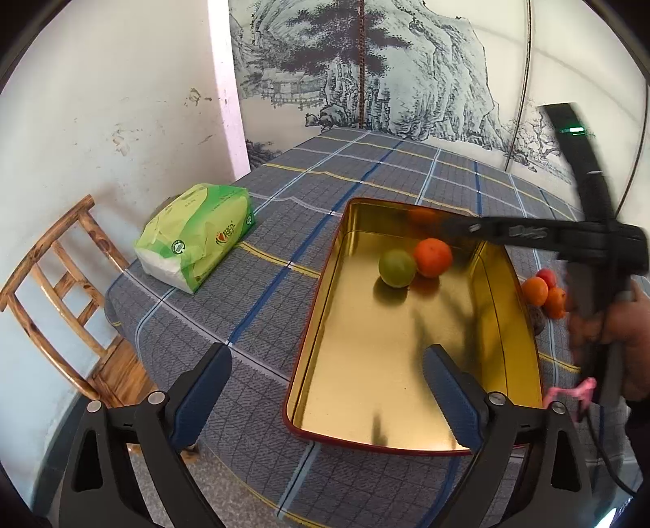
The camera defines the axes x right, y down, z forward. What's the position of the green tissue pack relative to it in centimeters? [-13.5, -4.1, 23.2]
